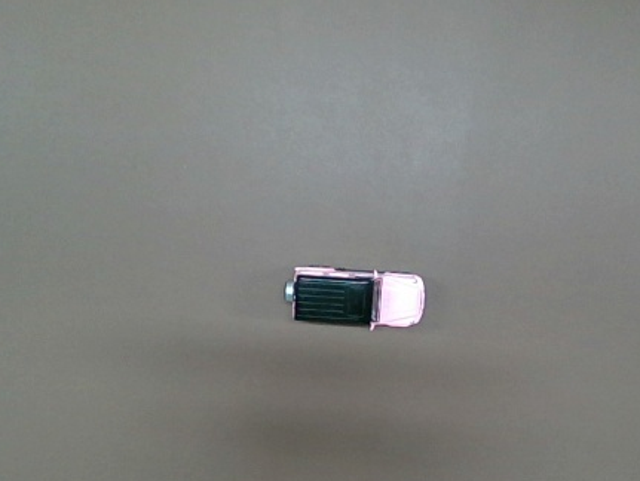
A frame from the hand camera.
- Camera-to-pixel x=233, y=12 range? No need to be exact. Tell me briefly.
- That's 22 in.
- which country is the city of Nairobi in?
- Nairobi is in Kenya.
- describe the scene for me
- A small pink toy vehicle with a dark ribbed top sits on a plain grey-brown surface, seen from above. Its pink hood points to the right and a spare wheel seems to stick out at the back. Nothing else is on the surface.
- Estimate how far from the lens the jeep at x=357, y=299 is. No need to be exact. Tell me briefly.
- Its depth is about 21 in.
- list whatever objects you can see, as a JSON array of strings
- ["pink toy vehicle with a dark roof"]
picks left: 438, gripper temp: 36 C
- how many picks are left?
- There are 438 picks left.
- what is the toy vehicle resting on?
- a plain grey-brown surface
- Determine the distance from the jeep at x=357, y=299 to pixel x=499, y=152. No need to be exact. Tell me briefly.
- Straight line: 8 in.
